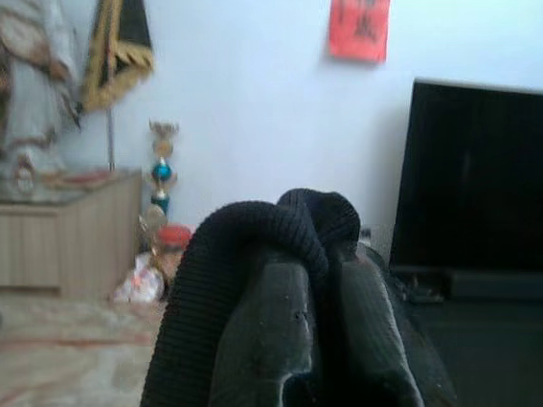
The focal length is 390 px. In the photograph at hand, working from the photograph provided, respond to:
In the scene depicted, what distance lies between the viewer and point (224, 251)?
0.300ft

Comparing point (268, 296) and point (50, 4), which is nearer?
point (268, 296)

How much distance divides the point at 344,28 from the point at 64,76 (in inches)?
34.04

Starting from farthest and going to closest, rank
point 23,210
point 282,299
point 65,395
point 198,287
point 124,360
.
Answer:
point 23,210
point 124,360
point 65,395
point 198,287
point 282,299

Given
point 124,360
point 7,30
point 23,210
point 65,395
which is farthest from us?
point 7,30

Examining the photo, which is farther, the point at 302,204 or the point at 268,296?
the point at 302,204

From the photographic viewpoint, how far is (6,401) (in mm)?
426

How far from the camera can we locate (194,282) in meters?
0.09

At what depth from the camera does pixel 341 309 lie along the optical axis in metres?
0.07

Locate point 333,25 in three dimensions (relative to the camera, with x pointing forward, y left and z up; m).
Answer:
(1.274, -0.204, 0.582)

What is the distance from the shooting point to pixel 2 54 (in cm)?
100.2

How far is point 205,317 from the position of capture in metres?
0.09

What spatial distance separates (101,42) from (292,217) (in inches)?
52.56

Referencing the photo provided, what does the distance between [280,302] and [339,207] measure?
0.139 feet

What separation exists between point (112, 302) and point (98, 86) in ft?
2.61

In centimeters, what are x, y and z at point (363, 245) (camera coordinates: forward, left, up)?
(9.5, -2.3, -1.0)

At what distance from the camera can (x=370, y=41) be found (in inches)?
50.84

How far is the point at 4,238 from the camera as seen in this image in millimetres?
778

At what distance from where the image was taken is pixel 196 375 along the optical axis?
81 millimetres

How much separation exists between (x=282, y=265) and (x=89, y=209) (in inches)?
34.38

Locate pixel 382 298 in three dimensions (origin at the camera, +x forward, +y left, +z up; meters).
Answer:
(0.070, -0.020, -0.017)

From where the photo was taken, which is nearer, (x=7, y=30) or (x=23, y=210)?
(x=23, y=210)

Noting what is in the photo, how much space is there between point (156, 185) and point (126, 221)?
22.6 centimetres
